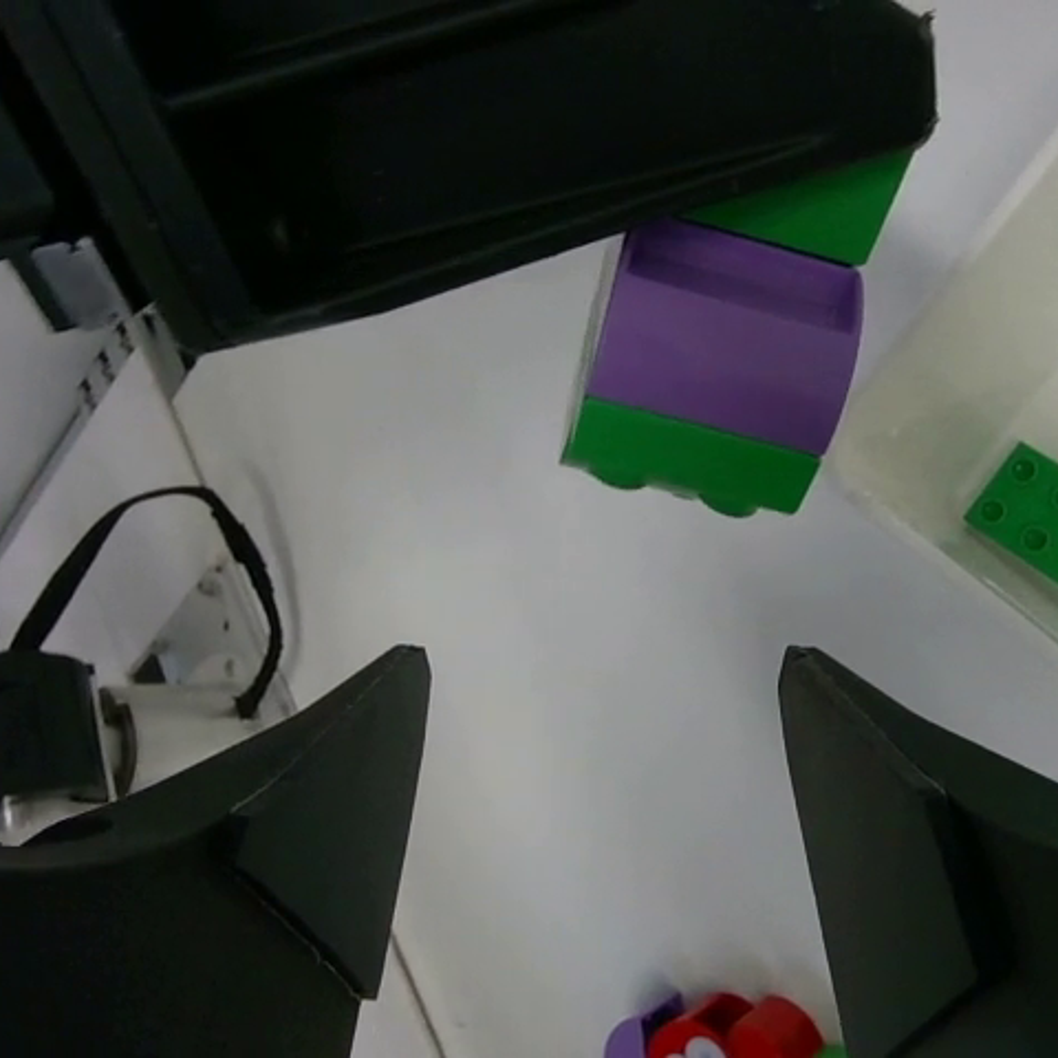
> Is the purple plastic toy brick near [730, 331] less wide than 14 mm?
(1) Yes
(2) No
(2) No
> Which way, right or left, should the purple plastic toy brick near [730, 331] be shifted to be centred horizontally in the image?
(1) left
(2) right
(1) left
